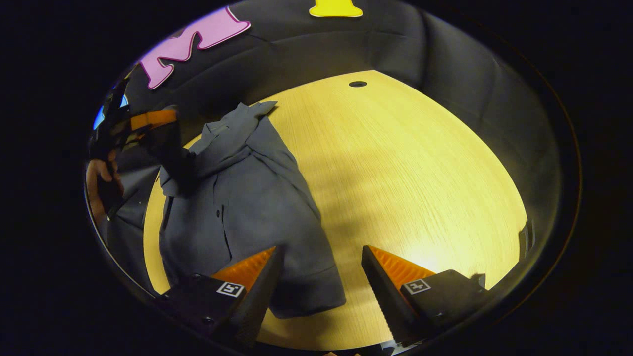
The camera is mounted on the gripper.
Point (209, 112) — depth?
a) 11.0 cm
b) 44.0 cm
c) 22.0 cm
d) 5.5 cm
b
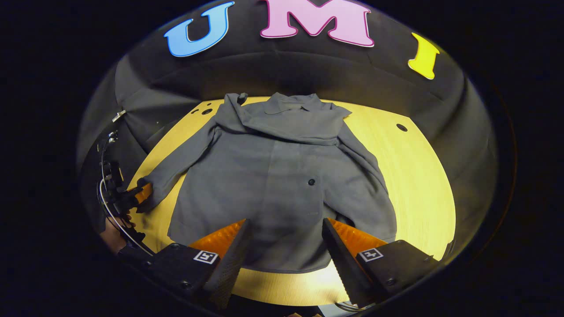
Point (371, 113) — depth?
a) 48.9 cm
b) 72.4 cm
a
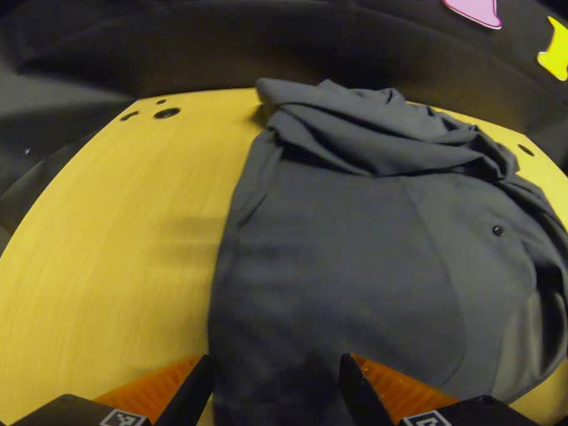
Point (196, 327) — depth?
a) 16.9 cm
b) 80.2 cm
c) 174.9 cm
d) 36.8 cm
a
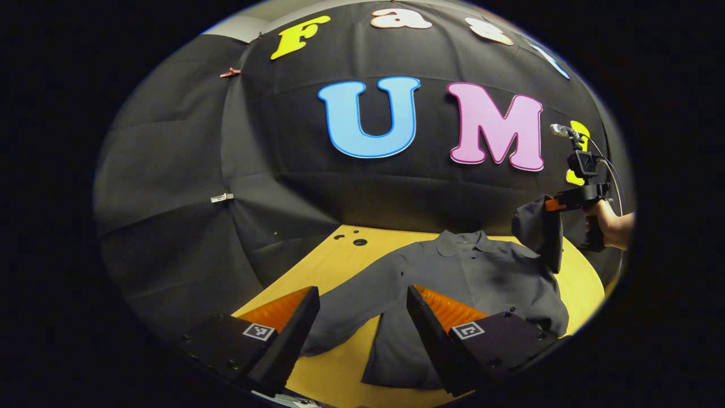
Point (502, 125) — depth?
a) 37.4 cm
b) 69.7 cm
a
